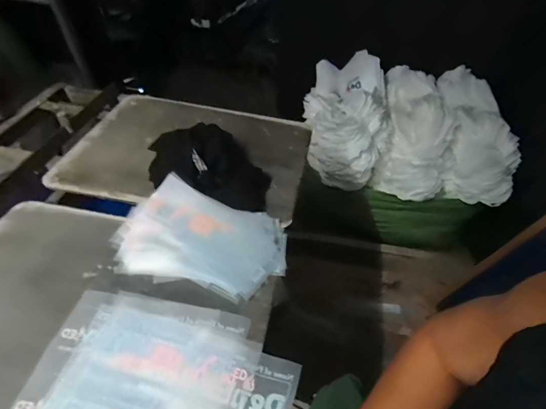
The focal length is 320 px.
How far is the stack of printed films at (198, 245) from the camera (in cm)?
62.5
